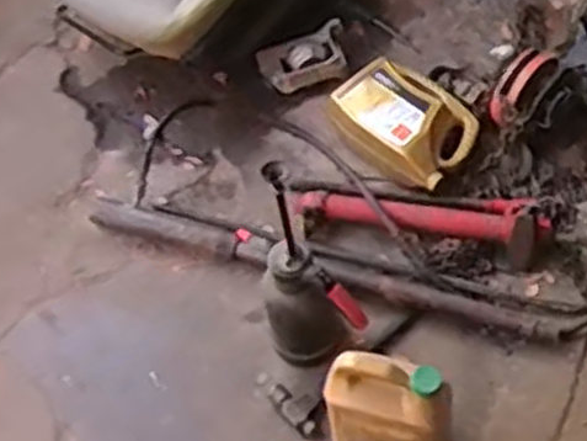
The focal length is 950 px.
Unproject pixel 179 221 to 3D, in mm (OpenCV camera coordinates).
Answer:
(-210, -1, 1889)

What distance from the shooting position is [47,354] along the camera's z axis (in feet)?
5.843

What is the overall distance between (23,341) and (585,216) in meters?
1.063

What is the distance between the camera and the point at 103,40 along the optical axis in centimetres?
212.1

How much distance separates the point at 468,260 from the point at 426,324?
0.152m

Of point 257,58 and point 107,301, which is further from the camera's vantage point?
point 257,58

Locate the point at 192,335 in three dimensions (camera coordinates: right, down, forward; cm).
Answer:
(-17.3, 20.6, 178.7)

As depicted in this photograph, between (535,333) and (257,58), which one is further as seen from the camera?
(257,58)

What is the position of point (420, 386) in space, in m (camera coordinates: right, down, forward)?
(0.186, 0.240, 1.380)

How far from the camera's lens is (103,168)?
78.42 inches

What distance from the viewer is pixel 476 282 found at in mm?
1753

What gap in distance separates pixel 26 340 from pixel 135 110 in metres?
0.571

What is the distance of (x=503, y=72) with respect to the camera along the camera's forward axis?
189.5 cm

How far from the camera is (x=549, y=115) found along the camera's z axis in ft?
5.994

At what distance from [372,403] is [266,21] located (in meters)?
0.918

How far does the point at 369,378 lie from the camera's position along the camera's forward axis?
4.668ft

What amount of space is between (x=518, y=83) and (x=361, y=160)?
0.355 metres

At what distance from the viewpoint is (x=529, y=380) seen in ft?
5.374

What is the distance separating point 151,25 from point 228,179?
19.35 inches

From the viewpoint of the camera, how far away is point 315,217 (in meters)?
1.822
